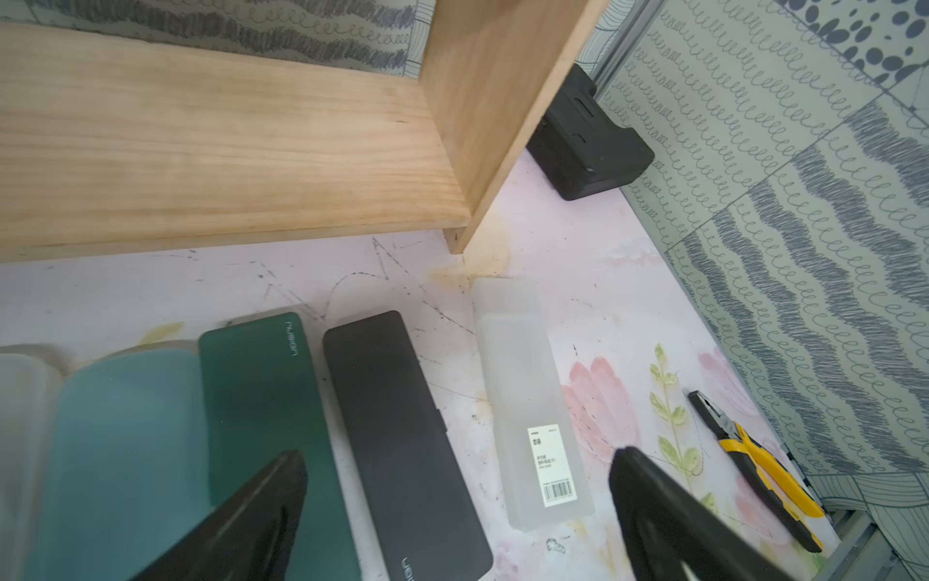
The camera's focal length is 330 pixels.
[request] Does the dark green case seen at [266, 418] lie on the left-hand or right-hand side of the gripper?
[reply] Left.
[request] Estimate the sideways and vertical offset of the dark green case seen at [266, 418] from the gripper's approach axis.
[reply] Left by 0.133 m, then down by 0.093 m.
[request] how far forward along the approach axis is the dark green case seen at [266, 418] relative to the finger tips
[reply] 0.100 m.
